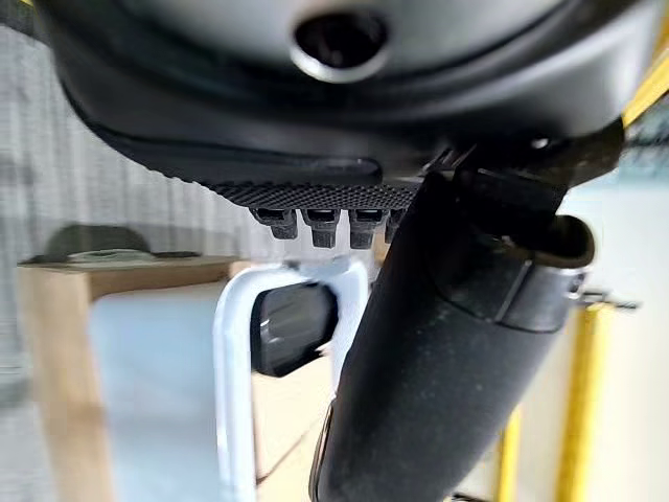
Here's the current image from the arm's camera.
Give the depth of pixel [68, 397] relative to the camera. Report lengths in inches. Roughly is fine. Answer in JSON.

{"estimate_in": 19}

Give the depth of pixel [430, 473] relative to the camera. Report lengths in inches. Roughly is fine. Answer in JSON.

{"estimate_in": 3}

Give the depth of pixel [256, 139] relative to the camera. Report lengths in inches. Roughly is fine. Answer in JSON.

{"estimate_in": 2}

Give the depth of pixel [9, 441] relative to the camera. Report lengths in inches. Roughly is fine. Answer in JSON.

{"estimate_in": 19}

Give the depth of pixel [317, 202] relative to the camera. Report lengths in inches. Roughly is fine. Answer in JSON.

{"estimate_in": 4}

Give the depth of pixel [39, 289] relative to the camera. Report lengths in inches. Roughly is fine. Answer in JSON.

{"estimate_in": 18}

